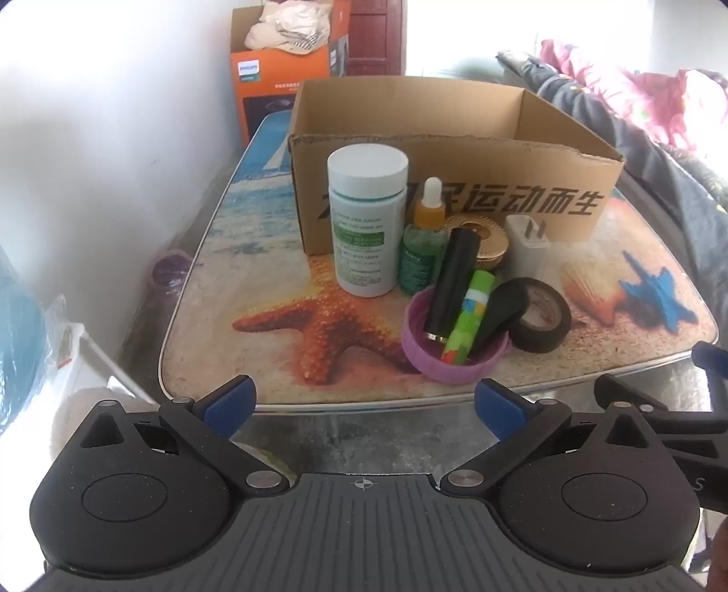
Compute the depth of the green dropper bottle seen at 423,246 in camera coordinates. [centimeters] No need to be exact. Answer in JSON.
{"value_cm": 22}

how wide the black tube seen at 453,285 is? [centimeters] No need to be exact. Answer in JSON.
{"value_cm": 2}

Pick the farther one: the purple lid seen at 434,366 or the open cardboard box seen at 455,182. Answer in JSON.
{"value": "open cardboard box"}

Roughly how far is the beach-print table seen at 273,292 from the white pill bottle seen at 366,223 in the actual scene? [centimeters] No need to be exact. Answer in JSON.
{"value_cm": 10}

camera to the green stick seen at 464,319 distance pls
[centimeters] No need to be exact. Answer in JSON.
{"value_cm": 20}

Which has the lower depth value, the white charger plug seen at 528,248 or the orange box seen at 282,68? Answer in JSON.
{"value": "white charger plug"}

